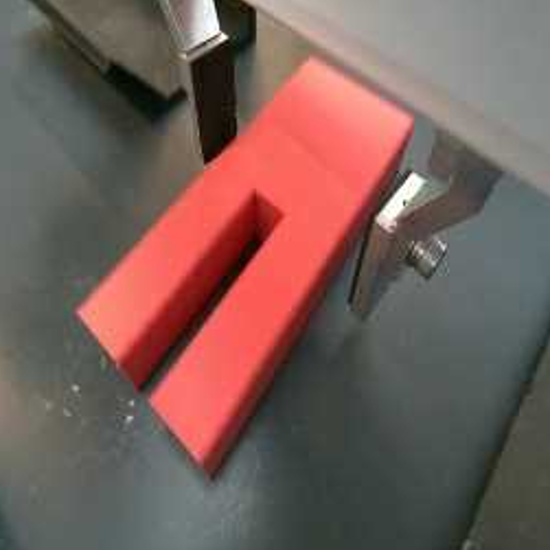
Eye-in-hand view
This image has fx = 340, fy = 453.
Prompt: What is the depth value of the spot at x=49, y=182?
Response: Depth: 178 mm.

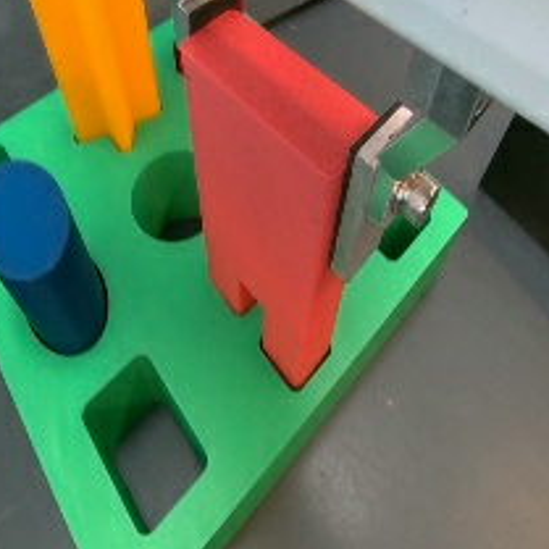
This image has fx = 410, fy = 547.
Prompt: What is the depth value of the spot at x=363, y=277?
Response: Depth: 217 mm.

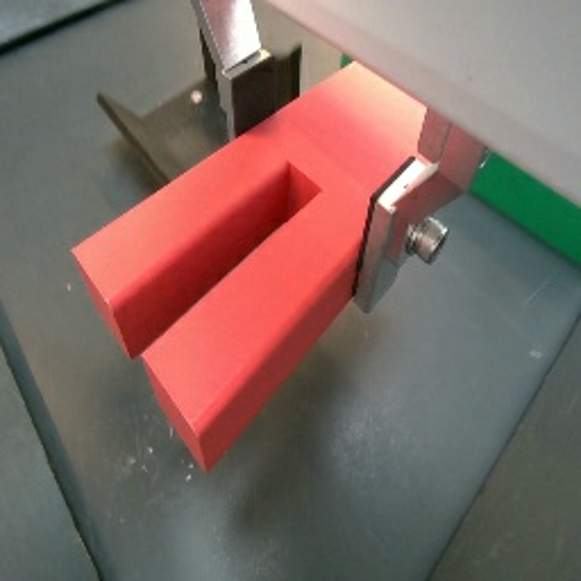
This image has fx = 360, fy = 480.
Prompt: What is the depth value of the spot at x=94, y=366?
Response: Depth: 217 mm.

